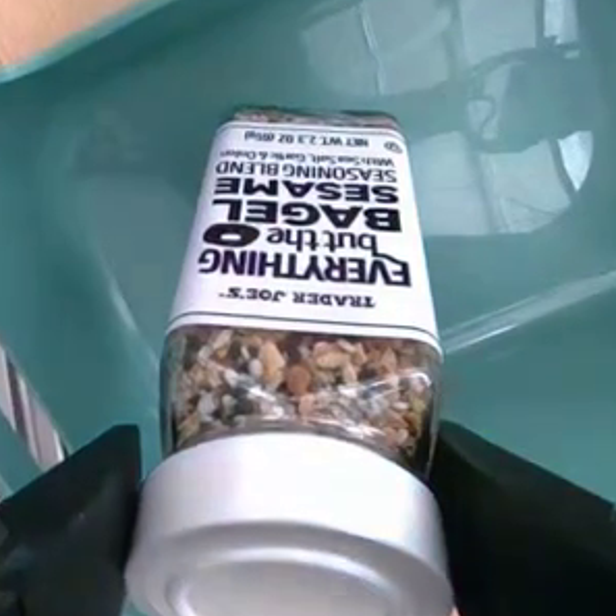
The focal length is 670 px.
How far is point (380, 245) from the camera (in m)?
0.110
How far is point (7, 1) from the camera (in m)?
0.177
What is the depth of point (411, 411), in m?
0.094
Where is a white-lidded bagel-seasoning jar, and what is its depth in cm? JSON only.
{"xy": [287, 558], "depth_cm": 8.3}
